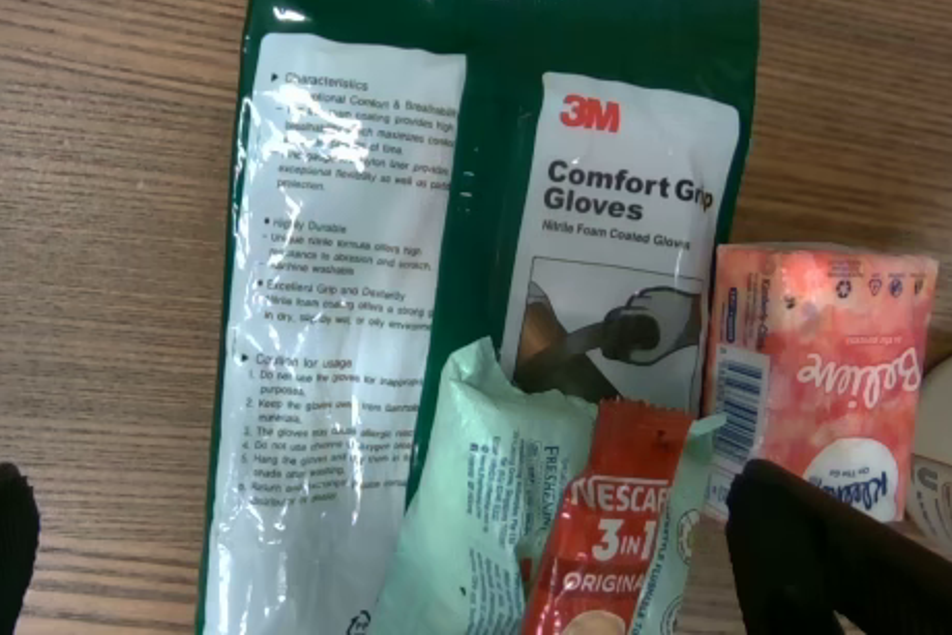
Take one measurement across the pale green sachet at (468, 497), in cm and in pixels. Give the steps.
True size ≈ 3.1 cm
Edges: (421, 484), (552, 521)
Apparent size = √((552 − 421)² + (521 − 484)²) = 136 px
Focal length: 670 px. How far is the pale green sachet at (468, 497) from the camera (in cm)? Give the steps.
Depth = focal length × true size / apparent size = 670 × 3.1 / 136 = 15.3 cm
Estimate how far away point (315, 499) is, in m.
0.170
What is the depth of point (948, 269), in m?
0.205
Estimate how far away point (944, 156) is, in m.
0.202
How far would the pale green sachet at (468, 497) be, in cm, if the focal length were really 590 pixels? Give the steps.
Depth = focal length × true size / apparent size = 590 × 3.1 / 136 = 13.4 cm
